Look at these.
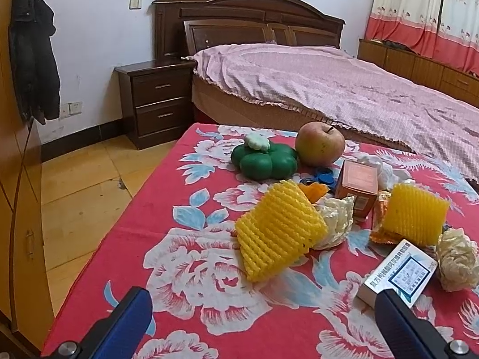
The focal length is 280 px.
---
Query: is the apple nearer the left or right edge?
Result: Right.
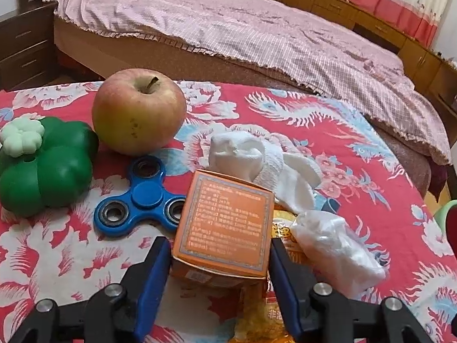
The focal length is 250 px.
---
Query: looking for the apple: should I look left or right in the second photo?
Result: Left.
